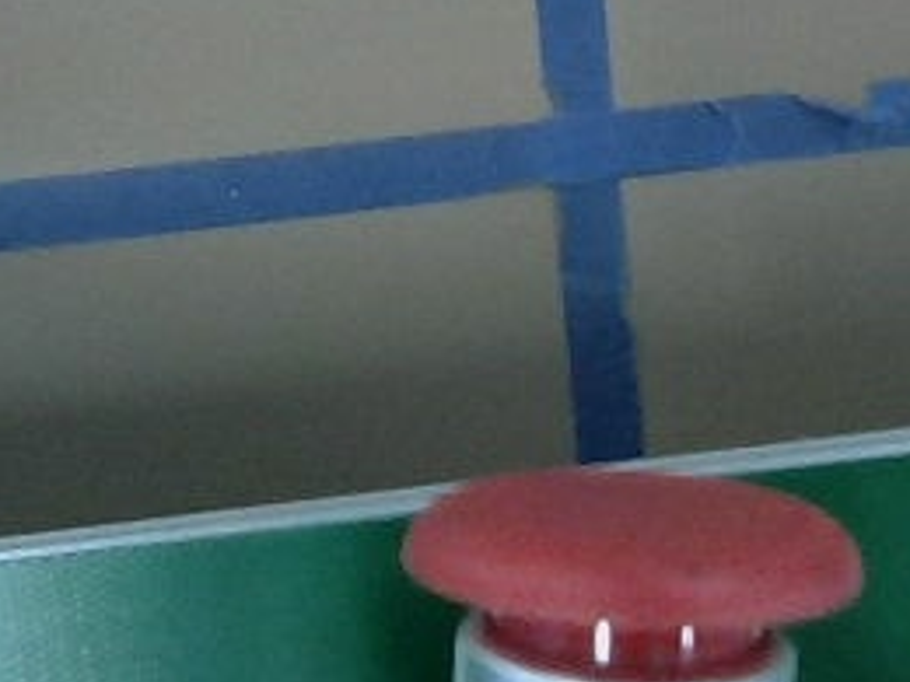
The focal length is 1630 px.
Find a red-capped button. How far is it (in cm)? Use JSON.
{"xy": [596, 571], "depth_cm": 14.5}
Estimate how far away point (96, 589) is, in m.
0.173
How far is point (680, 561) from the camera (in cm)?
14.7
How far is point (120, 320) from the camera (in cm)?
24.1
